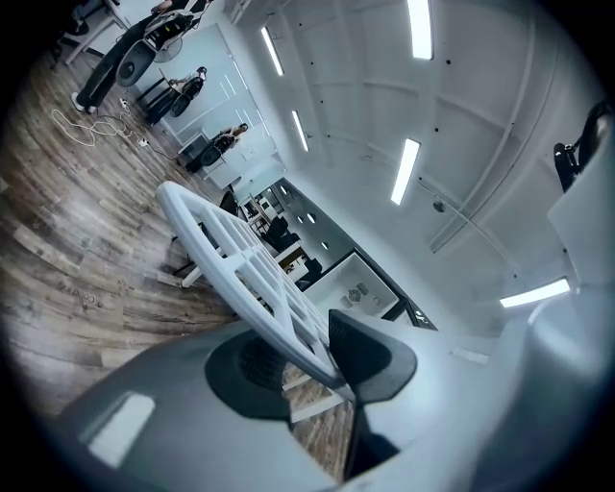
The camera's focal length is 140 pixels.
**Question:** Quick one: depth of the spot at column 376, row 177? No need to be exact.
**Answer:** Approximately 3.1 metres.

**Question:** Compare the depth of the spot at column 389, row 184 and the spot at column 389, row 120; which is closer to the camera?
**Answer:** The spot at column 389, row 120.

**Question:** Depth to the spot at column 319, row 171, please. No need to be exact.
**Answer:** Approximately 4.6 metres.

